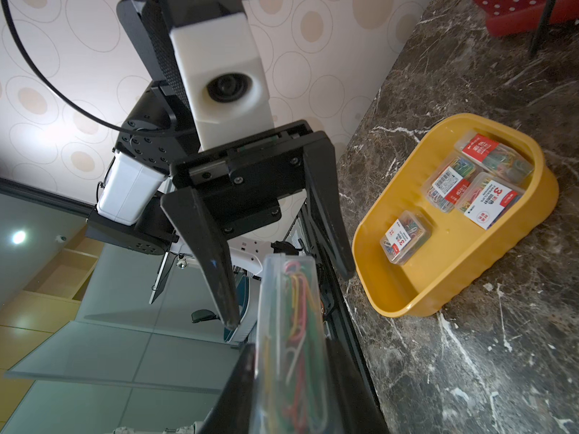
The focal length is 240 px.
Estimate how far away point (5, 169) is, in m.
0.674
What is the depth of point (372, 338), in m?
0.402
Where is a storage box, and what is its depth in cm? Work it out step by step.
Position in the image: (417, 305)
Opposite edges: (402, 165), (490, 266)
Apparent span = sqrt((490 - 402)**2 + (266 - 165)**2) = 134 px
Physical span ~ 16.5 cm
Depth = focal length * physical span / apparent span = 240 * 16.5 / 134 = 29.6 cm
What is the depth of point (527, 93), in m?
0.301
